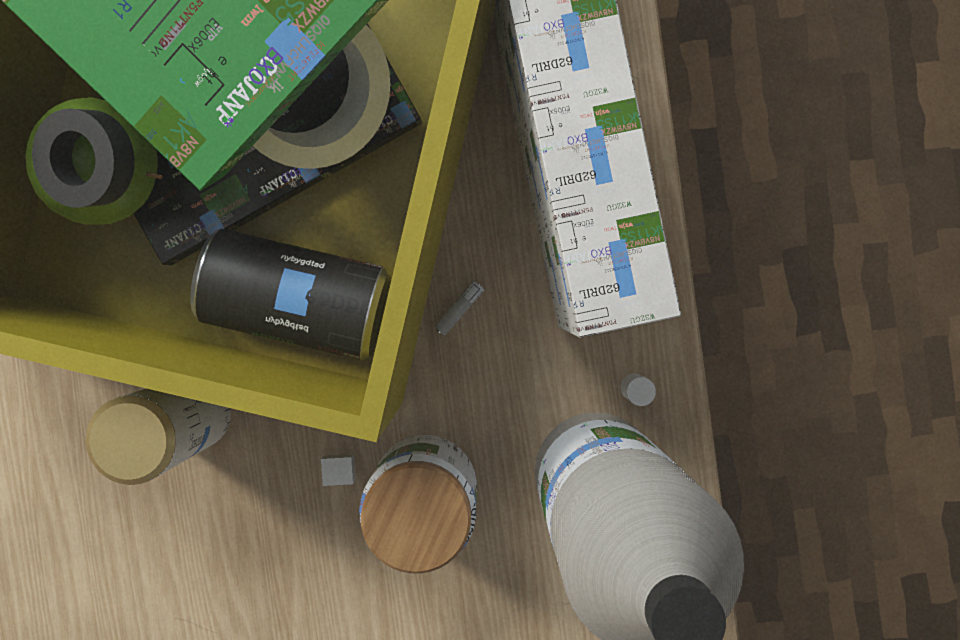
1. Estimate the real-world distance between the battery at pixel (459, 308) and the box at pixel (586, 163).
I get 182 millimeters.
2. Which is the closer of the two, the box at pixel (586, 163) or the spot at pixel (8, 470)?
The box at pixel (586, 163) is nearer the lens.
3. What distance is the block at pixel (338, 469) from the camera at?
The block at pixel (338, 469) sits about 674 millimeters away.
